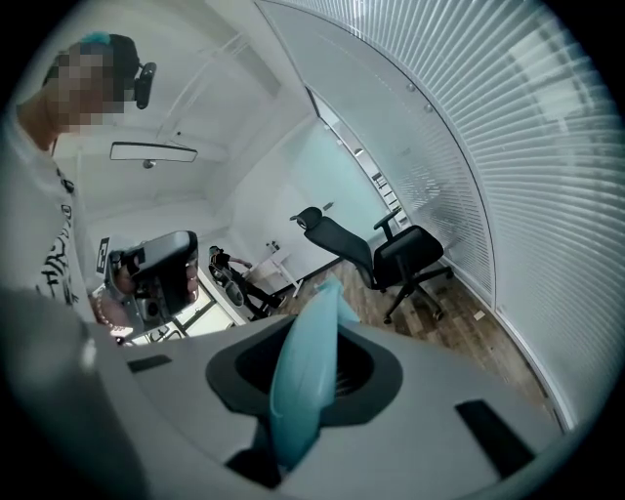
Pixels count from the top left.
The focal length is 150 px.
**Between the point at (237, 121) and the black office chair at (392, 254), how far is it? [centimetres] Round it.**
362 centimetres

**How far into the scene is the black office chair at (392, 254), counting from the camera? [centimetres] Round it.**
75 centimetres

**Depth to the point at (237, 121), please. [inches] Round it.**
92 inches

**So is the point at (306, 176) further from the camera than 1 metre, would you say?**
Yes

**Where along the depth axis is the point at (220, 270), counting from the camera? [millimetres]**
2286 millimetres

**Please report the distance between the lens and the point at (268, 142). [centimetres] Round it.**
248 centimetres

